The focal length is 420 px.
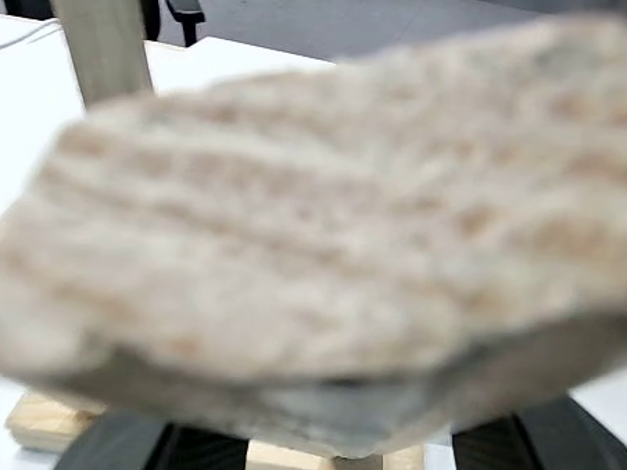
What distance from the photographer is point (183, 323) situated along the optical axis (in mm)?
39

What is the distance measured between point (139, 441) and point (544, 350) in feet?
0.17

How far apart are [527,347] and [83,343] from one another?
0.04 m

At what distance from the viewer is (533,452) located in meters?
0.05

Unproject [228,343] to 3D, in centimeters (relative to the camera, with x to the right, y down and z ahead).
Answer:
(-0.8, 1.0, 3.8)

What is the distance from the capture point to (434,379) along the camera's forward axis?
0.04 m

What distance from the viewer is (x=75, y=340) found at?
0.04 m

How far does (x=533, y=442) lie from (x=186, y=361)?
0.158 ft

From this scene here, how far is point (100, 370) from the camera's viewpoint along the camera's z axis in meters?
0.04

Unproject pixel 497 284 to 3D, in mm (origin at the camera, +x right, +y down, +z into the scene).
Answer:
(16, 4, 36)

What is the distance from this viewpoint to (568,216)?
0.123 ft

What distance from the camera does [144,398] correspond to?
0.05m

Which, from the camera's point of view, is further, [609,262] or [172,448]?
[172,448]

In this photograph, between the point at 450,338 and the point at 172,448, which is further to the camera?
the point at 172,448

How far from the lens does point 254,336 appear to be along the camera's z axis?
0.126 feet

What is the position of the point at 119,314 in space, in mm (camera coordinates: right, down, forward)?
(-18, 8, 40)

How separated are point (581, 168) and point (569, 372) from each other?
0.02 m

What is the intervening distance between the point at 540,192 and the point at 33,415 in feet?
0.98

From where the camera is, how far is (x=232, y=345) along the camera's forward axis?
3.8cm

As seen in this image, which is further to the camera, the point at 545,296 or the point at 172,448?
the point at 172,448
